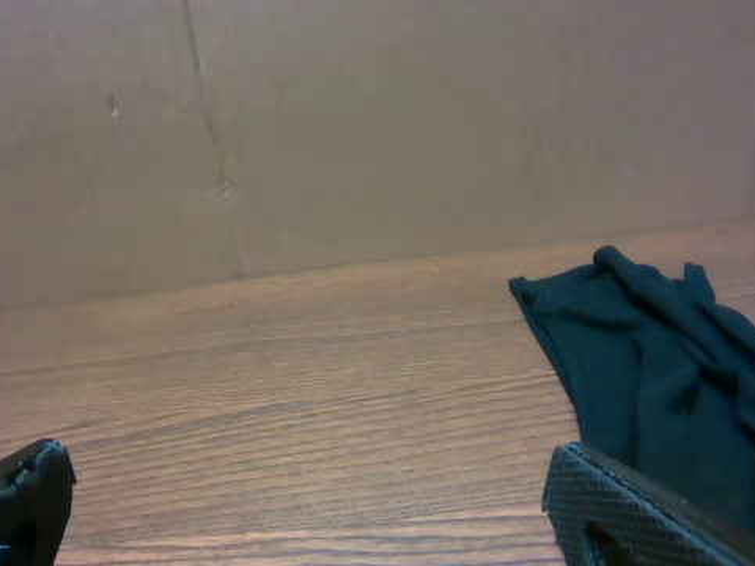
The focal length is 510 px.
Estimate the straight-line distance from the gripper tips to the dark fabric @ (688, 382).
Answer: 15.1 inches
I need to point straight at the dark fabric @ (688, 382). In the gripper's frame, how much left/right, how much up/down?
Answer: right: 10.6 inches, down: 5.7 inches
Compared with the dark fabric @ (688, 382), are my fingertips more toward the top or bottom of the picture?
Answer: bottom
